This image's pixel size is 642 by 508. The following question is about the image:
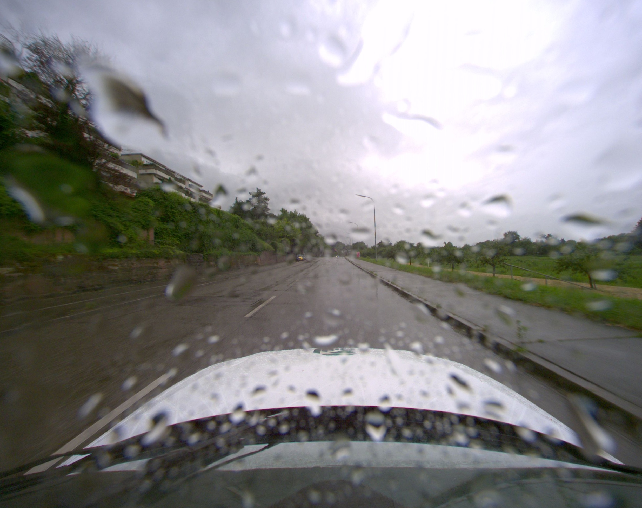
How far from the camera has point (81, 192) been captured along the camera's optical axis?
11.5 m

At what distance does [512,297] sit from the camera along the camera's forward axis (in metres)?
6.77

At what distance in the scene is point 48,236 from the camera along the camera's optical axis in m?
9.80

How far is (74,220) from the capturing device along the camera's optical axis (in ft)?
34.8

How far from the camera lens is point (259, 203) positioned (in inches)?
2800

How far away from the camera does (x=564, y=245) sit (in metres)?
17.8

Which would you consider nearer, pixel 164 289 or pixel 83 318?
pixel 83 318

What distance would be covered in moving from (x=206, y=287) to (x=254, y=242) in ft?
64.9

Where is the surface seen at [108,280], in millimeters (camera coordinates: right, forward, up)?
(-8920, 10933, -1100)

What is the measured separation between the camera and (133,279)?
12.3m

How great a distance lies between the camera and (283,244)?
5485cm

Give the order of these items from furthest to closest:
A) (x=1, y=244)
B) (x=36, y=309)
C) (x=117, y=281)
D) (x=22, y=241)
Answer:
(x=117, y=281) > (x=22, y=241) > (x=1, y=244) > (x=36, y=309)

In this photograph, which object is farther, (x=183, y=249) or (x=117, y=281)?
(x=183, y=249)

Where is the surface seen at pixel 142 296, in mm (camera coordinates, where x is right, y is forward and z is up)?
(-6196, 9039, -1469)

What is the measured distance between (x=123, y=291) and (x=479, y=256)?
33530 mm

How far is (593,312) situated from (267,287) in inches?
420

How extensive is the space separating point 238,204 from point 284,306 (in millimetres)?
66238

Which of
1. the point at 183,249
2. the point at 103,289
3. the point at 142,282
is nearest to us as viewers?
the point at 103,289

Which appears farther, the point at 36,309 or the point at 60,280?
the point at 60,280

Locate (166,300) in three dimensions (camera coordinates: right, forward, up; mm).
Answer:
(-5284, 8873, -1565)

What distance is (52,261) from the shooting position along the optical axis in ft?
29.5

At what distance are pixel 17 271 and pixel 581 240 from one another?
30085 millimetres

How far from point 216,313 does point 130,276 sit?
8.20 m
